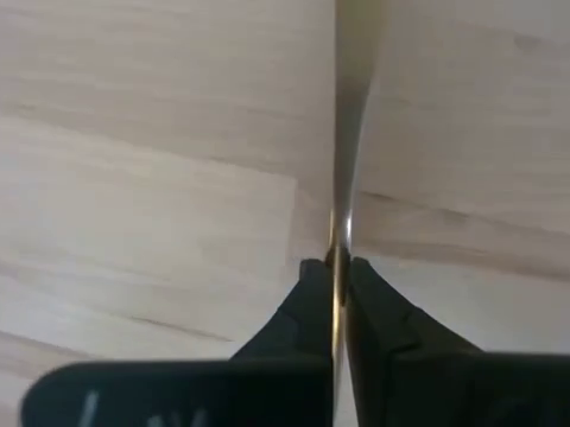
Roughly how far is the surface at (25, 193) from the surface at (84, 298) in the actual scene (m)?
0.045 m.
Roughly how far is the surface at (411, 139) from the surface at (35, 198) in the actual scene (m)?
0.129 m.
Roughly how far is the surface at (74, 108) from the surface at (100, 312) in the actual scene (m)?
0.080 m.
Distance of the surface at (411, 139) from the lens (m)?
0.098 m.
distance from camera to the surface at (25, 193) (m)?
0.139 m.
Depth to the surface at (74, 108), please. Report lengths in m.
0.121 m.
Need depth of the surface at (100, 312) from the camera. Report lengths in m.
0.155 m.
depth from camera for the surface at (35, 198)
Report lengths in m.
0.139 m.
